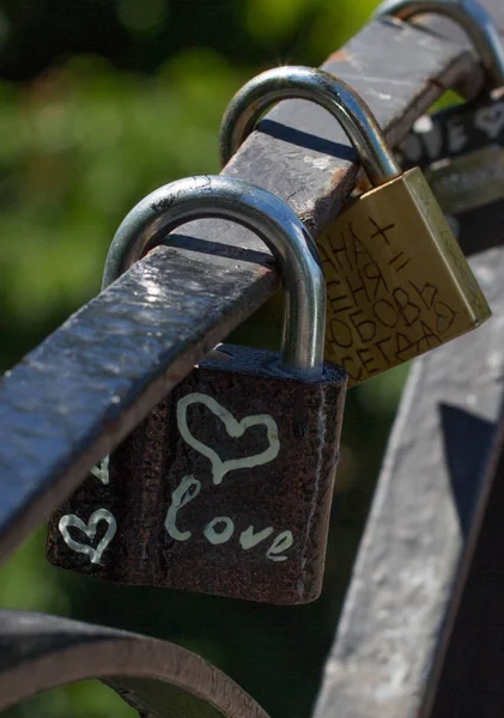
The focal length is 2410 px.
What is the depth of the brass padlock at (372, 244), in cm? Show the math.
Edges: (268, 70), (422, 354)
True span ≈ 8.0 cm
Span in the image = √((422 − 268)² + (354 − 70)²) = 323 px
Depth = focal length × true span / span in the image = 2410 × 8.0 / 323 = 59.7 cm
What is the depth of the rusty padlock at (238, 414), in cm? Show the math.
Edges: (201, 176), (201, 594)
True span ≈ 9.0 cm
Span in the image = 594 − 176 = 418 px
Depth = focal length × true span / span in the image = 2410 × 9.0 / 418 = 51.9 cm
